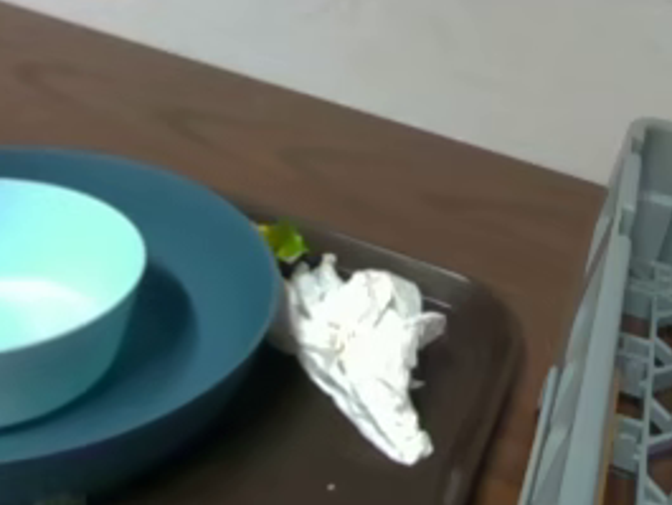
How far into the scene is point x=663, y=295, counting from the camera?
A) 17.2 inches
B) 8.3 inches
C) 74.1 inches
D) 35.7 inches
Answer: A)
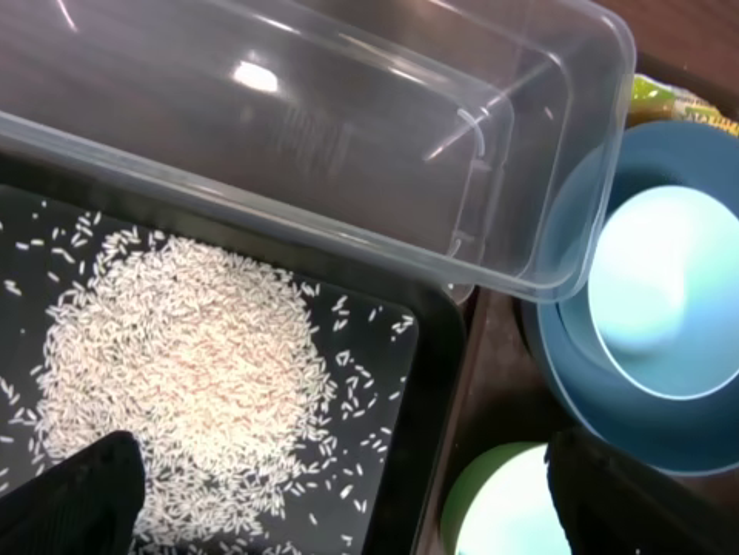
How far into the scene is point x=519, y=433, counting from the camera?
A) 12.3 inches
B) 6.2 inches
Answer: A)
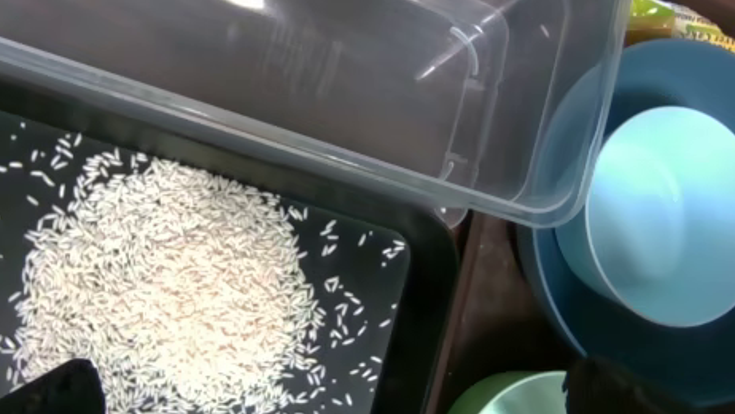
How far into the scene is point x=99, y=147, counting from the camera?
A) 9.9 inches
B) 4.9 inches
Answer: A)
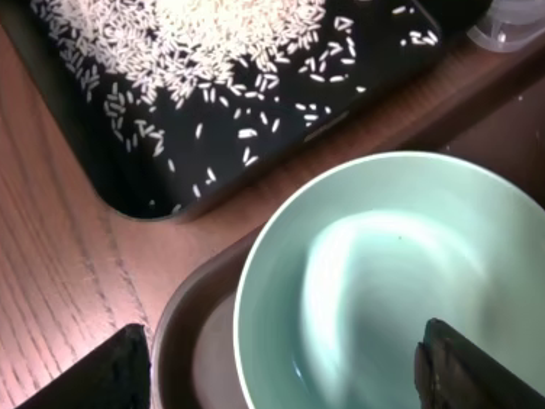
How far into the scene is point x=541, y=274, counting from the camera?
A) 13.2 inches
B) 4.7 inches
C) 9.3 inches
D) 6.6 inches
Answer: D)
